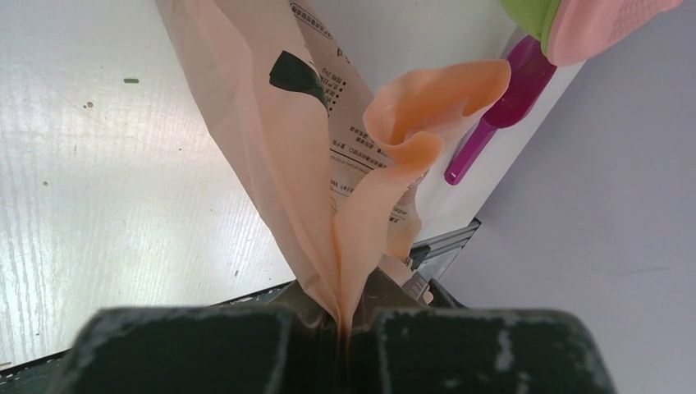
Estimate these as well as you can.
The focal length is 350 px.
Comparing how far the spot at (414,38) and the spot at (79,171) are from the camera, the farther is the spot at (414,38).
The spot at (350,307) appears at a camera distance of 7.6 centimeters.
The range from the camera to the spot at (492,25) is 37.0 centimeters.
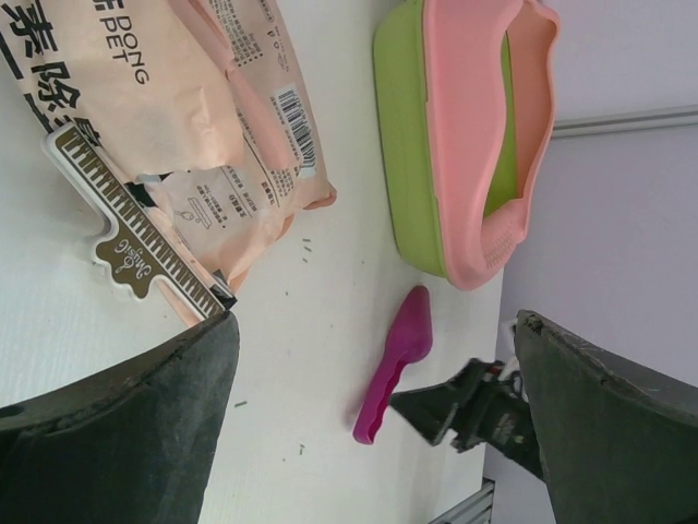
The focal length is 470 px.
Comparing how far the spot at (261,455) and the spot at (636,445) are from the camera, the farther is the spot at (261,455).
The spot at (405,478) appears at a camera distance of 63.8 centimeters.
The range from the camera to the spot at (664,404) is 7.2 centimeters.
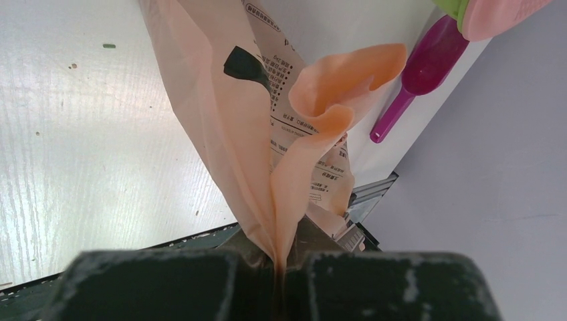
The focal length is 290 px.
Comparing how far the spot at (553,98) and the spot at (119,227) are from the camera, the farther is the spot at (553,98).
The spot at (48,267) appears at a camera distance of 27.2 centimeters.
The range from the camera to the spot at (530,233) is 62.5 centimeters.
